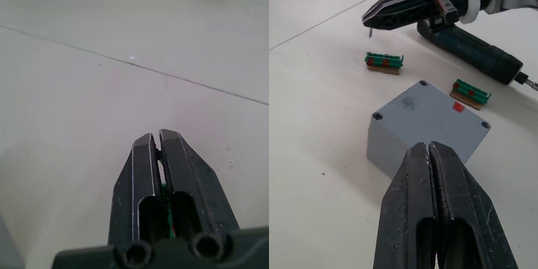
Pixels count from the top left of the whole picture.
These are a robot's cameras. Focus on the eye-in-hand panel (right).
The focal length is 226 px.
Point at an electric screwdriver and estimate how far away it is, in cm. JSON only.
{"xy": [474, 52], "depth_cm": 33.1}
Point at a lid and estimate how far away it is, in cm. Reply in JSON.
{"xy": [430, 112], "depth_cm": 19.0}
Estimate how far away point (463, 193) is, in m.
0.063
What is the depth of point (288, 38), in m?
0.302
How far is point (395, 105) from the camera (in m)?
0.186
